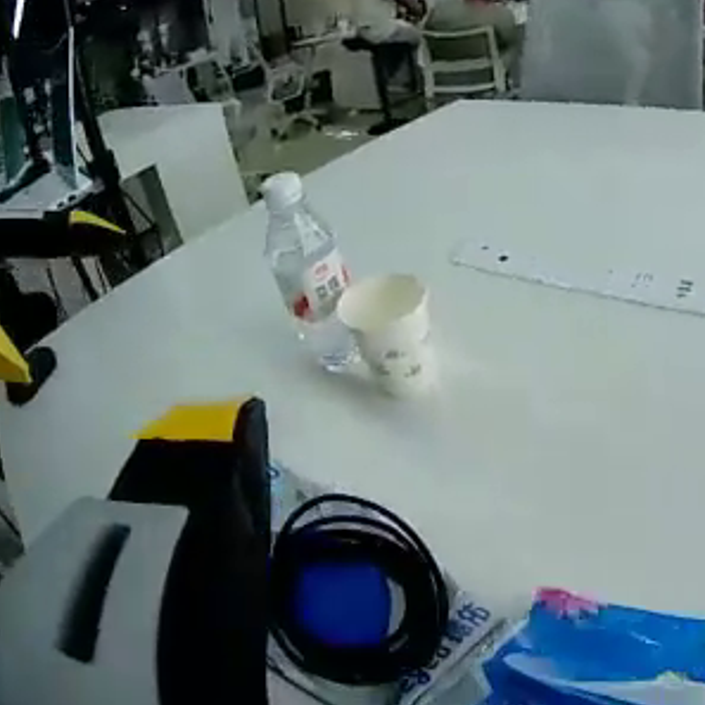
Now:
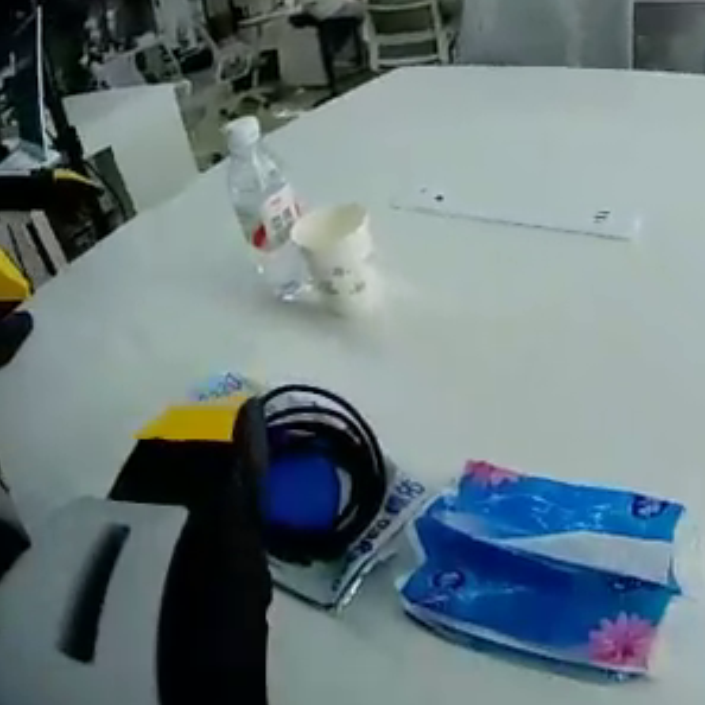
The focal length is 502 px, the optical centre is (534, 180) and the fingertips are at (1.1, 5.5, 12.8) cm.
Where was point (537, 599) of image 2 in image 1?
out of view
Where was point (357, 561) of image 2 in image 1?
[413, 692]
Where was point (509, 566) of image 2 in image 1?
out of view
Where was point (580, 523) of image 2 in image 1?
[666, 663]
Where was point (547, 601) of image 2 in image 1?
out of view
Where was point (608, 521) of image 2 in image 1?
[697, 656]
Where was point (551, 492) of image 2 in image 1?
[633, 622]
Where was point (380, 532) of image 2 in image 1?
[440, 662]
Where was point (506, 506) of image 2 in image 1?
[584, 643]
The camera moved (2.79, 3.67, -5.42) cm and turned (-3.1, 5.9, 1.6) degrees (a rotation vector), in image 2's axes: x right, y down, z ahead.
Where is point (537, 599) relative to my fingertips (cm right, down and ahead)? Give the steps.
Same point in image 1: out of view, so can't triangulate
Depth ≈ 18.3 cm
Right of the camera ≈ 0.2 cm
Down from the camera ≈ 20.6 cm
Offset = (right, down, depth) - fingertips = (0.2, 20.6, 18.3) - (1.1, 5.5, 12.8) = (-0.9, 15.1, 5.5) cm
Would the fingertips close on that exact spot? no
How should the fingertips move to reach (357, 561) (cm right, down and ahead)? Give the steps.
Same point in image 1: (413, 692)
Lens distortion: too large to triangulate
Depth ≈ 20.9 cm
Right of the camera ≈ -10.0 cm
Down from the camera ≈ 21.5 cm
Offset = (right, down, depth) - fingertips = (-10.0, 21.5, 20.9) - (1.1, 5.5, 12.8) = (-11.1, 16.0, 8.1) cm
Would the fingertips close on that exact spot? no
